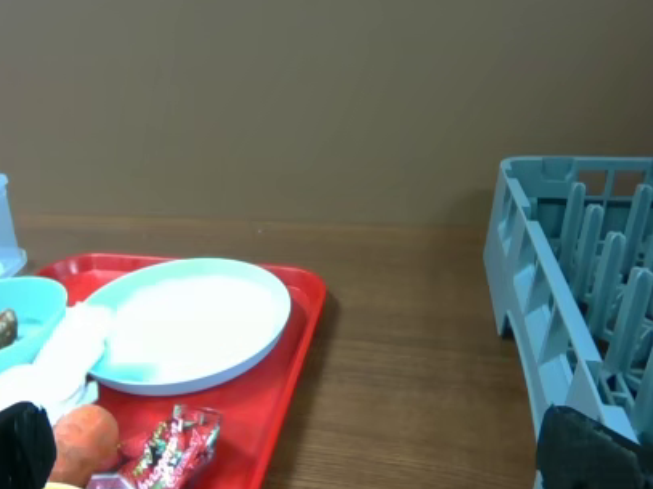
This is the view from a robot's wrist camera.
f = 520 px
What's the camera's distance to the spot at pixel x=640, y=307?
The depth is 33.5 cm.

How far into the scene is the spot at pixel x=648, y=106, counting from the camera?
The spot at pixel x=648, y=106 sits about 54.1 cm away.

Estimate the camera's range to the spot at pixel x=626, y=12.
Looks like 50.5 cm.

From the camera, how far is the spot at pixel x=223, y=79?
The depth is 58.8 cm.

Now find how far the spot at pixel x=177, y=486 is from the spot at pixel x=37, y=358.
They're about 14.0 cm apart.

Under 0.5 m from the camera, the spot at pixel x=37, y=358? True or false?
true

